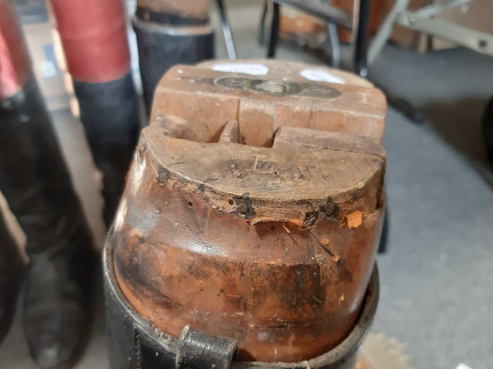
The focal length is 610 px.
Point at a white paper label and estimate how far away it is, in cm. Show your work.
Position in the image: (242, 68)
Opposite edges: (212, 66), (268, 70)
Span in the image = sqrt((268 - 212)^2 + (70 - 66)^2) = 56 px
Actual span ≈ 3.1 cm
Depth = focal length * actual span / span in the image = 610 * 3.1 / 56 = 33.8 cm
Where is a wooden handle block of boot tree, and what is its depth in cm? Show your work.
Position in the image: (255, 205)
Opposite edges: (225, 336), (287, 63)
Span in the image = sqrt((287 - 225)^2 + (336 - 63)^2) = 280 px
Actual span ≈ 12.1 cm
Depth = focal length * actual span / span in the image = 610 * 12.1 / 280 = 26.4 cm
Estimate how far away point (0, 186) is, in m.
0.367
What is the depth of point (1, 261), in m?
0.410
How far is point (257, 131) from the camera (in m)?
0.296
